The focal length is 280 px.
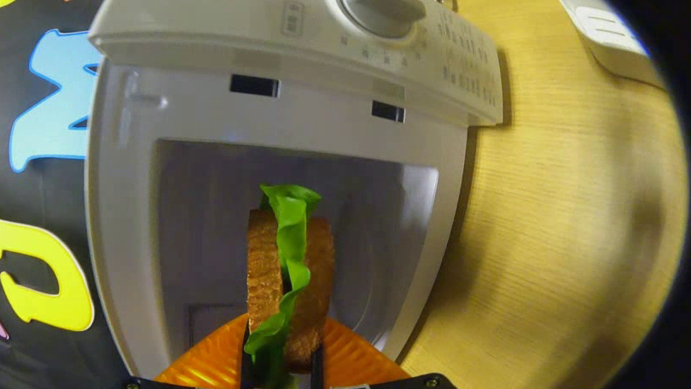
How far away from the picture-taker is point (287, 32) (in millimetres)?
77

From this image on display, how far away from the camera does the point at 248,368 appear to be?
7.4cm

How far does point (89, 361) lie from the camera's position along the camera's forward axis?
280 mm

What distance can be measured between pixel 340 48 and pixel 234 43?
3.9 cm

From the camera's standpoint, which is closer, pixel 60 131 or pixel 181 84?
pixel 181 84

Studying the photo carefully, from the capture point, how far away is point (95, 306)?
0.29m

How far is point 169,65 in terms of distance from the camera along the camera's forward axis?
76 mm

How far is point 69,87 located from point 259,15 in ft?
1.58

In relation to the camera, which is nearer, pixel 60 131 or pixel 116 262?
pixel 116 262

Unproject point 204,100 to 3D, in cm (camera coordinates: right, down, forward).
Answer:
(-5.1, -4.2, 8.7)

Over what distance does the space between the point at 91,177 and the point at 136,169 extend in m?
0.02

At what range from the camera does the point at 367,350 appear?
0.309 ft

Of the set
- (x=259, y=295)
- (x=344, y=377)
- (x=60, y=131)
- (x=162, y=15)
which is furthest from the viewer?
(x=60, y=131)

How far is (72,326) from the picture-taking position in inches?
10.03

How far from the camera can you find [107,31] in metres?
0.05

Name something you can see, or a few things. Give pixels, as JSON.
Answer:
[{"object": "table", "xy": [568, 188]}]

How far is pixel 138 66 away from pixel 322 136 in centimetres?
8.5

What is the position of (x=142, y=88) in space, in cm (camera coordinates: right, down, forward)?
(-7.2, -4.7, 7.3)
